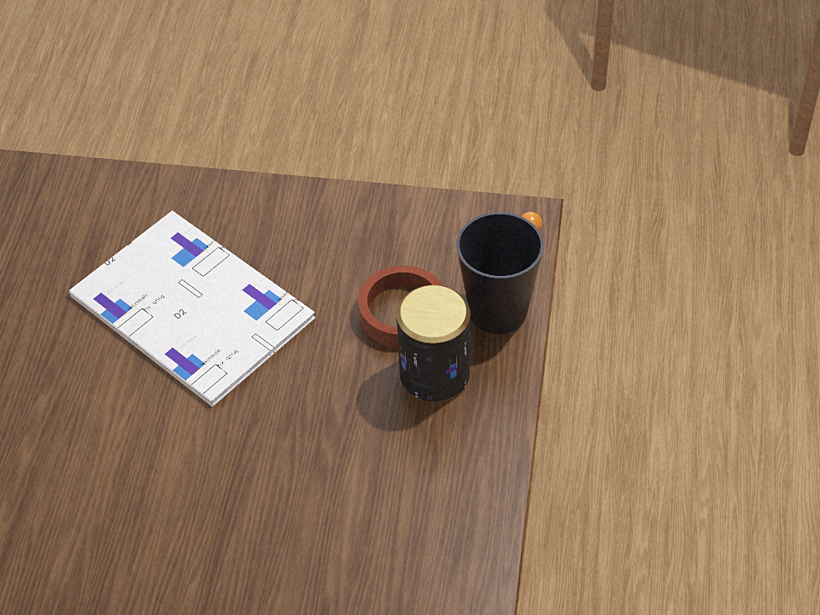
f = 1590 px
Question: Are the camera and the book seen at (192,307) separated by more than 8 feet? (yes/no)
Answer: no

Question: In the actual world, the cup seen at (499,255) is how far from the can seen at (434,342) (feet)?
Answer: 0.6

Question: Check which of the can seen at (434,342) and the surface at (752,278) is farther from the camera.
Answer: surface at (752,278)

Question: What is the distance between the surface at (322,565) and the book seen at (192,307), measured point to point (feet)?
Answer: 1.1

